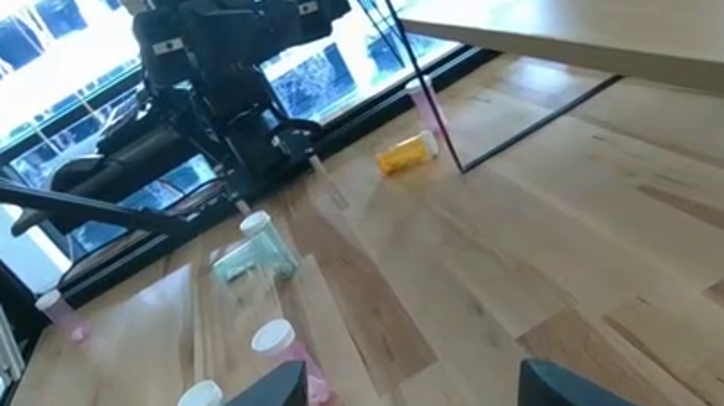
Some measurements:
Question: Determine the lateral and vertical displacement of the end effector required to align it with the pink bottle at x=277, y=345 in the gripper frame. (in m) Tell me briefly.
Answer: Go 0.064 m to the left and 0.100 m down.

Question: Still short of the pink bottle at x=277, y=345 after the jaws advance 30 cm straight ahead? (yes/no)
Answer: no

